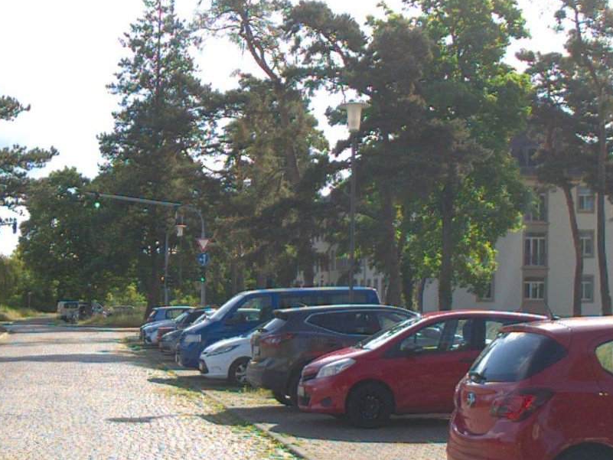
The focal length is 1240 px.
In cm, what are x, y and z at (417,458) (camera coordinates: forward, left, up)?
(1298, -115, -226)

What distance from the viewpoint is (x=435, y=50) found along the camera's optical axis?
6530cm

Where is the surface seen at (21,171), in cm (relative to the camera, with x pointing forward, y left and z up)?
(6919, 1616, 322)

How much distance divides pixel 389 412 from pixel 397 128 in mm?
39443

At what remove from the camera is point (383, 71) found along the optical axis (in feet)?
175

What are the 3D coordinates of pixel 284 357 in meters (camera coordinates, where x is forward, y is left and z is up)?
(18.97, 0.34, -1.85)

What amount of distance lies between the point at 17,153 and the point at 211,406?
5303cm

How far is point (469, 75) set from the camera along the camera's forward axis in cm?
6421

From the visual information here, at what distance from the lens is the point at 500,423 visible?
9.20m

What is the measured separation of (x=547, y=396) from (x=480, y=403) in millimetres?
630

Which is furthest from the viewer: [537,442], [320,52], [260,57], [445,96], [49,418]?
[260,57]

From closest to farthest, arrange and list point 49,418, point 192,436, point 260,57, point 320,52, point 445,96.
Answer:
point 192,436
point 49,418
point 320,52
point 445,96
point 260,57

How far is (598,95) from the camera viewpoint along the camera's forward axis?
80.1 metres

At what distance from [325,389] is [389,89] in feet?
140

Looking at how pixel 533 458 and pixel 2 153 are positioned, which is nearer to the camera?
pixel 533 458

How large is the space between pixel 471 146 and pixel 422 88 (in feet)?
12.8

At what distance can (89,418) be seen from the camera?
16.1 meters

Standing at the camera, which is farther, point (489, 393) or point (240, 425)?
point (240, 425)

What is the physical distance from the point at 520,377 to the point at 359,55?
45.9 metres

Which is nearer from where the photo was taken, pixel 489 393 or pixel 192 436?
pixel 489 393

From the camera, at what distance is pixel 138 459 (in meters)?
11.9

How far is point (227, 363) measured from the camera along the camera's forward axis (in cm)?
2520

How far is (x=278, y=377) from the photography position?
62.1 feet
